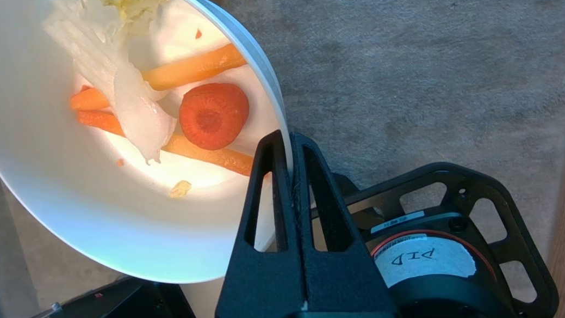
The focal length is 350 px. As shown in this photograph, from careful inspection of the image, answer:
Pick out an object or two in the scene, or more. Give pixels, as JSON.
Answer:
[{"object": "white bowl", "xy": [72, 137]}]

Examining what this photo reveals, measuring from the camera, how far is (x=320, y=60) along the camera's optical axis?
76.0 centimetres

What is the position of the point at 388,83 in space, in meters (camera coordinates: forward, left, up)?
(0.753, -0.223, 0.160)

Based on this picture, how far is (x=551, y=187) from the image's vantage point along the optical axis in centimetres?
77.0

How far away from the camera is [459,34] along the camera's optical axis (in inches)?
27.43

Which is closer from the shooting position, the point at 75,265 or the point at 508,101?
the point at 508,101

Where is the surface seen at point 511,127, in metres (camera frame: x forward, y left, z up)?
(0.742, -0.469, 0.064)

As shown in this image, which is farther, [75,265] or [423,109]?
[75,265]

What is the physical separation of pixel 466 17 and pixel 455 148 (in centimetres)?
26.5

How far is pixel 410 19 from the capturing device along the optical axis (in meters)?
0.701

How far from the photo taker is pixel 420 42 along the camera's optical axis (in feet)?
2.348

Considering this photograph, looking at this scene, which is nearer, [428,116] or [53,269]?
[428,116]

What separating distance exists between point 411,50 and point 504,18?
0.162 meters

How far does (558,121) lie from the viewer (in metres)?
0.722

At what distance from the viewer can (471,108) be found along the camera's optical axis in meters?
0.743

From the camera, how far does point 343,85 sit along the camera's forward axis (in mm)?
770

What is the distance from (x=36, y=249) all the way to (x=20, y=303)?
0.913ft

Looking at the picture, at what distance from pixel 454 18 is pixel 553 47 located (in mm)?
176
